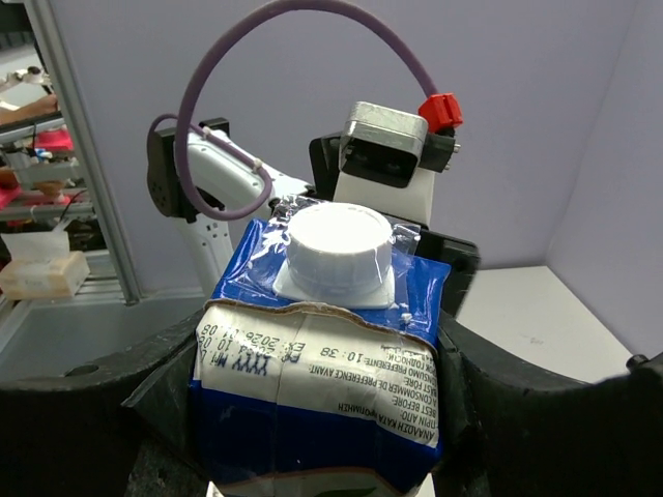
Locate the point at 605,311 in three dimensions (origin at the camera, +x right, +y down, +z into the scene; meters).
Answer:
(0.577, 0.141, 0.871)

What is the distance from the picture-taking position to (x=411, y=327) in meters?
0.102

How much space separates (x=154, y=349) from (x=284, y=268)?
0.130 feet

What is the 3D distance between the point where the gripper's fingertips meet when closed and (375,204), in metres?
0.087

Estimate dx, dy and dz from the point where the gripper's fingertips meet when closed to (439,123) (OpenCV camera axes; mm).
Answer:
(59, -84, 67)

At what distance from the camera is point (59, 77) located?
2.202 ft

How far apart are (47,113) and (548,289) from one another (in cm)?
118.4

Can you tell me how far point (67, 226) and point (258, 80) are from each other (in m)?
0.810

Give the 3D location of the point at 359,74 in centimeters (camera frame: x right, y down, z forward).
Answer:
(3.8, -31.7, 74.5)

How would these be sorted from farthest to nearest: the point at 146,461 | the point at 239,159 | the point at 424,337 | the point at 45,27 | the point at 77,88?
the point at 77,88
the point at 45,27
the point at 239,159
the point at 424,337
the point at 146,461

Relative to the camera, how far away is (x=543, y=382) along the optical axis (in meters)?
0.065

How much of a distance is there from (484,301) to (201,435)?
91.4 cm

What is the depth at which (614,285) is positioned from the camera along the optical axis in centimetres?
84.6

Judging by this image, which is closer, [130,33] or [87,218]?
[130,33]

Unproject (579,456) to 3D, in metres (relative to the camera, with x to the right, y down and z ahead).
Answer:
(0.026, 0.023, 0.043)

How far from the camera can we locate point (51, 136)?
873 mm

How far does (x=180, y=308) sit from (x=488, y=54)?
81.2 cm

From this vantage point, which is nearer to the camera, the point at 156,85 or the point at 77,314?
the point at 156,85

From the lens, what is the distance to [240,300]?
0.104m

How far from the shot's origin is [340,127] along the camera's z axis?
795 mm

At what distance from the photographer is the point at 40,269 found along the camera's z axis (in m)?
0.887

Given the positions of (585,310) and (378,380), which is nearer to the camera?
(378,380)

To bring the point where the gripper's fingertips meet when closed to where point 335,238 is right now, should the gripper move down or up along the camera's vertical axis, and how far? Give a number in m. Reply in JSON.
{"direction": "up", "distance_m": 0.020}

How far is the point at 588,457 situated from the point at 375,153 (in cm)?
18.8

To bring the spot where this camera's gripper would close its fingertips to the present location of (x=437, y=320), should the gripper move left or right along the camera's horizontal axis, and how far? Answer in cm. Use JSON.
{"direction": "right", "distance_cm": 3.1}

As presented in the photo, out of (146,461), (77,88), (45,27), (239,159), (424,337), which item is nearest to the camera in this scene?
(146,461)

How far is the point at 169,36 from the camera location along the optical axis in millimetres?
670
